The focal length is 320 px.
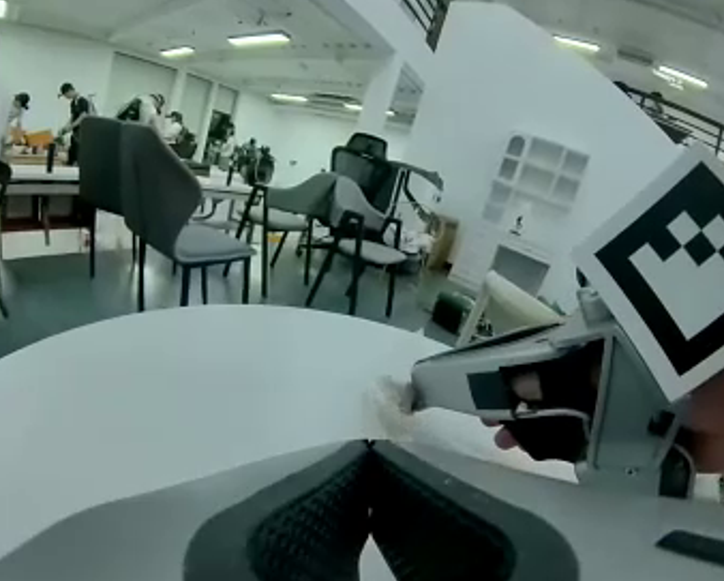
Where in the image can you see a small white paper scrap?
(388, 404)

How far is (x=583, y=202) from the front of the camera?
3.22 m

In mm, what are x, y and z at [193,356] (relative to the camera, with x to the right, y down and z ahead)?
(-125, 50, 225)

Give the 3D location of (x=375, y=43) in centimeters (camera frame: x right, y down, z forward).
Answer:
(15.6, -284.1, 317.8)

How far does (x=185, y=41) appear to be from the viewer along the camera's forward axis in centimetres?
403.0

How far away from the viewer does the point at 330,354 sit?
11.34 inches

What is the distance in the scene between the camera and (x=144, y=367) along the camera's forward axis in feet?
0.64

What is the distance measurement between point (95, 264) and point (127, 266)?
7.66 inches

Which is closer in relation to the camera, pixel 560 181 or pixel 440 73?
pixel 560 181

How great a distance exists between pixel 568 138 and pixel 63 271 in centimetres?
472.8

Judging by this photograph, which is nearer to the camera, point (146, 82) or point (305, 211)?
point (305, 211)

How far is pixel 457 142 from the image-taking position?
3824mm

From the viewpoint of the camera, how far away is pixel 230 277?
2.04 m

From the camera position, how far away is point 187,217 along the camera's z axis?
92.6cm

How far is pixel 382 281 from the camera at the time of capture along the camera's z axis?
114.14 inches

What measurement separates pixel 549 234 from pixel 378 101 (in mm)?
2564

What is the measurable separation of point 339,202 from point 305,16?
3249 mm

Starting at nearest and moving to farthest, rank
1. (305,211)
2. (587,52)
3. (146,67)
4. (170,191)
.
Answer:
(170,191) → (305,211) → (146,67) → (587,52)
